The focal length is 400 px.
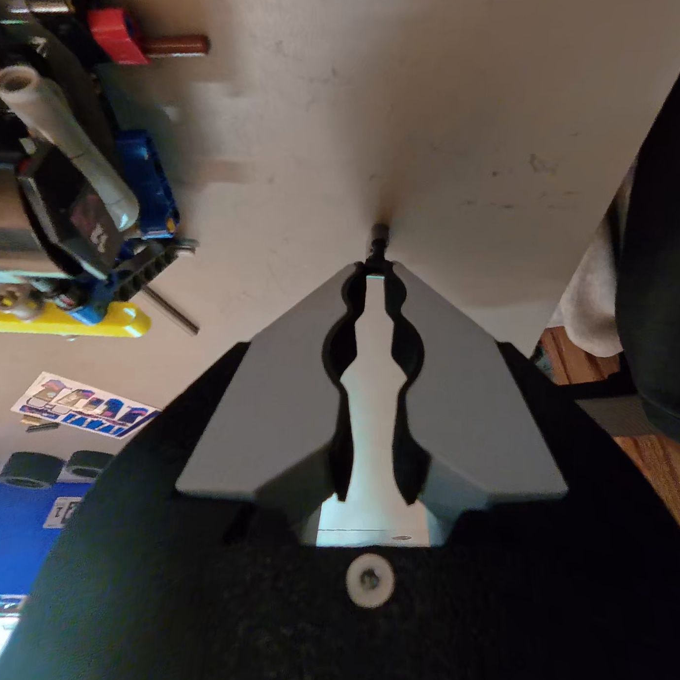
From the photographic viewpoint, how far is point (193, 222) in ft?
0.52

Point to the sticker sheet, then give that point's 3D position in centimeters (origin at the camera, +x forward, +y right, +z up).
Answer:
(86, 406), at (30.9, -18.1, -4.6)

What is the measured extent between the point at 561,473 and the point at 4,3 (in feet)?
0.48

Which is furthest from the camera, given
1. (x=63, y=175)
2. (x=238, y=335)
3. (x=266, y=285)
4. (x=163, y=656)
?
(x=238, y=335)

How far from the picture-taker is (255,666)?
0.05m

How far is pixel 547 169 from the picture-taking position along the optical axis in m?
0.13

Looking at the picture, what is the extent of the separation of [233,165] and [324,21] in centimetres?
5.5

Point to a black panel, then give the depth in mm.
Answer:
(76,215), 79 mm

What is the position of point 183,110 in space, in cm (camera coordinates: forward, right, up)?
(12.2, -4.8, 7.2)

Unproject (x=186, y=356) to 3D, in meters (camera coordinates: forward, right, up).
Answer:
(0.246, -0.090, -0.008)

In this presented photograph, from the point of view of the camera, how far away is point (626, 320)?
20.4 cm

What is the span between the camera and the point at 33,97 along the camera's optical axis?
76mm

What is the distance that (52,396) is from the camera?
0.977 ft

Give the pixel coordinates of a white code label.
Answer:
(63, 513)

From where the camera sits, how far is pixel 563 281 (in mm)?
171

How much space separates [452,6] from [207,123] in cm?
7.9

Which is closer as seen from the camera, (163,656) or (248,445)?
(163,656)

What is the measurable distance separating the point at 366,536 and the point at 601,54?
0.73m

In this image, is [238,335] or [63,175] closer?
[63,175]

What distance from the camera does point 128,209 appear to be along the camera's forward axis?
11.0 centimetres
